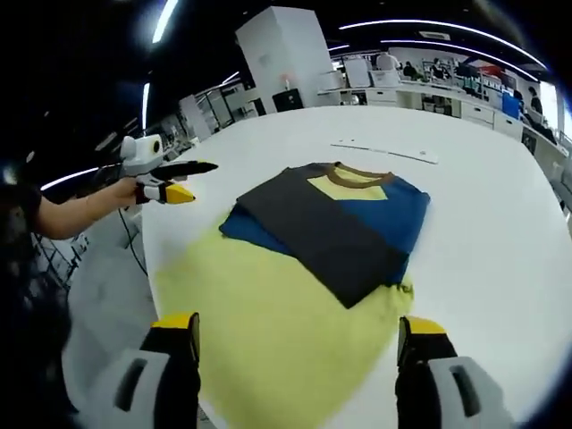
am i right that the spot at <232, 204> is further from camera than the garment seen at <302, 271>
yes
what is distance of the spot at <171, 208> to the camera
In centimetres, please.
roughly 52.6 centimetres
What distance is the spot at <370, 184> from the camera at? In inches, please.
roughly 12.1 inches
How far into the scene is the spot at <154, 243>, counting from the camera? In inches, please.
roughly 15.9 inches
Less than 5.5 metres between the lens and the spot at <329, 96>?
yes
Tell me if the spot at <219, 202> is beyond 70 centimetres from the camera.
no
